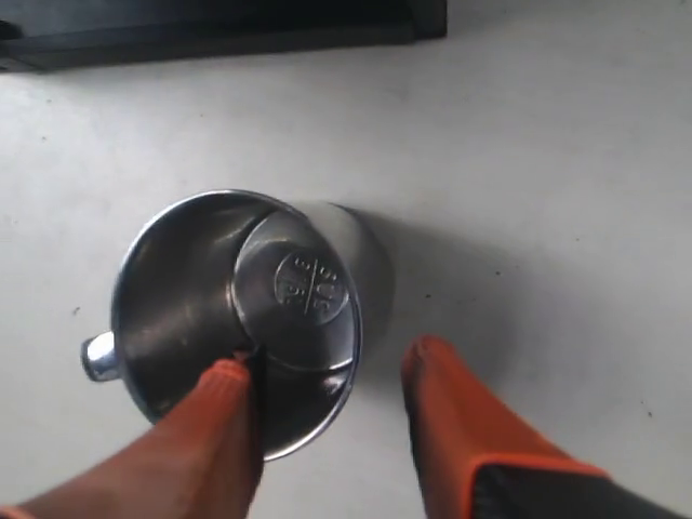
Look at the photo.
Input: Which is further off, the spot at pixel (57, 361) or the spot at pixel (442, 27)?
a: the spot at pixel (57, 361)
b: the spot at pixel (442, 27)
Output: a
Input: At what distance from the camera does the spot at pixel (284, 500) appear?
a: 14.4 cm
b: 24.8 cm
c: 43.0 cm
Output: b
Input: The steel mug at (237, 315) — depth?
a: 22.5 cm
b: 35.0 cm
c: 14.4 cm
Output: a
Input: Is the spot at pixel (74, 100) in front of the spot at pixel (627, 351), as seen from the camera?
a: No
b: Yes
Output: a
Input: Compute the depth of the spot at pixel (427, 37) in camera coordinates.
a: 21.6 cm
b: 10.5 cm
Output: a
